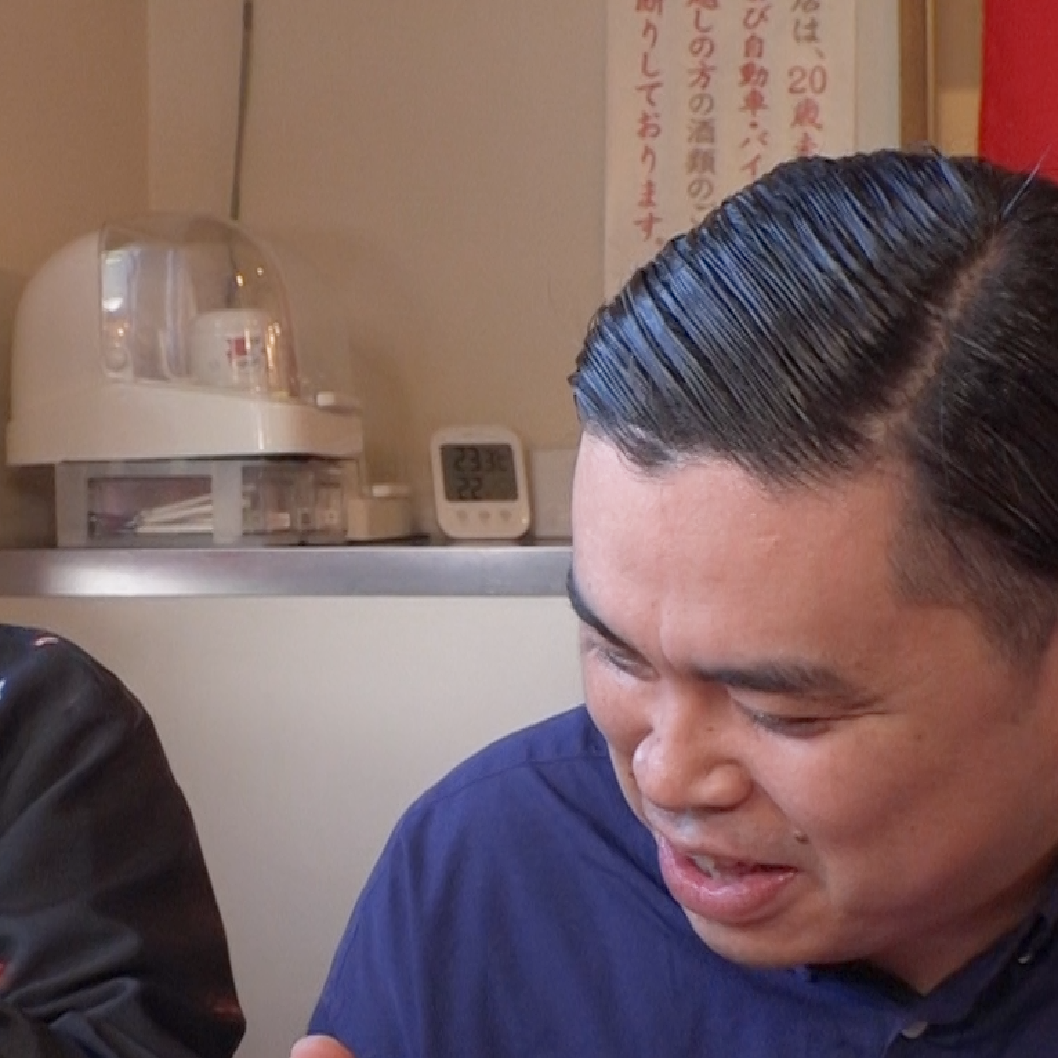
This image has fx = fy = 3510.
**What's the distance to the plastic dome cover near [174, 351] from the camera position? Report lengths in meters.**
2.30 meters.

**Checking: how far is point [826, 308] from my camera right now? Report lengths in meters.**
1.19 meters.

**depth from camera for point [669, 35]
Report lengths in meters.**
2.57 meters.

